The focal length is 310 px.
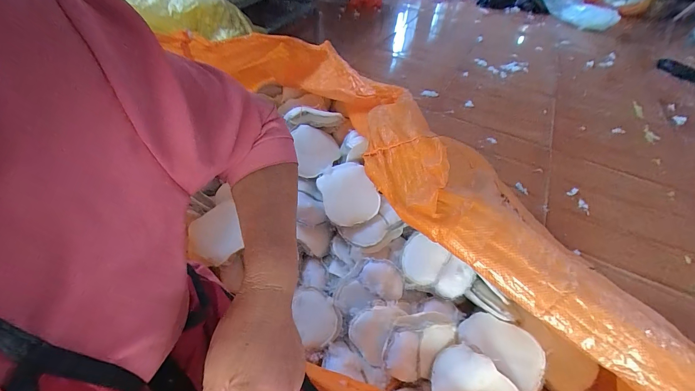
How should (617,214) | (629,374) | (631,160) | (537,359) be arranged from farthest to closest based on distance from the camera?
(631,160) → (617,214) → (537,359) → (629,374)

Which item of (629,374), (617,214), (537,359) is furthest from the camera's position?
(617,214)

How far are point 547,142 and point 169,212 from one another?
1632 mm

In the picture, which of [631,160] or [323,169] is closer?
[323,169]

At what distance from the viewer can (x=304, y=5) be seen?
2.084 metres

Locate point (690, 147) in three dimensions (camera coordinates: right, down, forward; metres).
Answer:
(1.635, -0.228, 1.457)

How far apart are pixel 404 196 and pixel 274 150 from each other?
0.179 meters

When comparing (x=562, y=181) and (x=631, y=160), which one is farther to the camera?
(x=631, y=160)

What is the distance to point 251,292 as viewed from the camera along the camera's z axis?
10.34 inches

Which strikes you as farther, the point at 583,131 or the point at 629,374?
the point at 583,131

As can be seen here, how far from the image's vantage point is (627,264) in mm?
1004

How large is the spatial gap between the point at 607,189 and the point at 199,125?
155.5cm

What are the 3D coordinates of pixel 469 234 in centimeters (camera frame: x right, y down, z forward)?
(14.4, 4.7, 36.3)

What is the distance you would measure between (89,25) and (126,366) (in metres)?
0.220

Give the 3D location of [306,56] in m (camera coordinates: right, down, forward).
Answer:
(-0.123, -0.421, 0.925)

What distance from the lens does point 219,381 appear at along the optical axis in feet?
0.768

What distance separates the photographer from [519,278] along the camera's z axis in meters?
0.353

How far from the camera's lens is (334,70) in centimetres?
84.0

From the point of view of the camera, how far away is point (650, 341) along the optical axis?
326mm

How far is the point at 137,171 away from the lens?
8.49 inches

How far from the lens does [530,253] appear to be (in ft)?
1.171

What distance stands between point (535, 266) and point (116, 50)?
1.414 feet
